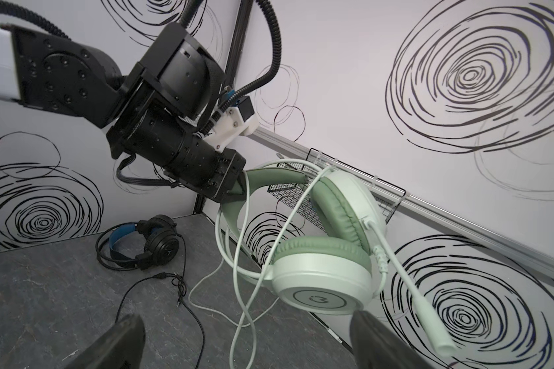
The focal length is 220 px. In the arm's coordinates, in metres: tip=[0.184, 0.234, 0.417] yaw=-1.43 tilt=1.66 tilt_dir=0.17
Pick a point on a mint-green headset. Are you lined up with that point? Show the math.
Mint-green headset: at (323, 273)
Going straight down, the gripper lands: below the picture
Gap right in the picture ≈ 0.081 m
Gap up in the picture ≈ 0.086 m
Picture right, in the arm's axes = (cos(yaw), sin(yaw)) = (cos(-1.43), sin(-1.43)) = (0.140, -0.990)
Picture up, in the arm's axes = (-sin(yaw), cos(yaw)) = (0.990, 0.140)
Move = gap right × picture right + gap up × picture up = 0.081 × (0.140, -0.990) + 0.086 × (0.990, 0.140) = (0.096, -0.068) m
Target = tip + move = (0.184, 0.234) + (0.096, -0.068) = (0.280, 0.166) m
Distance to move = √(0.096² + (-0.068)²) = 0.118 m
Lined up (within 0.02 m)? 0.118 ≥ 0.02, so no
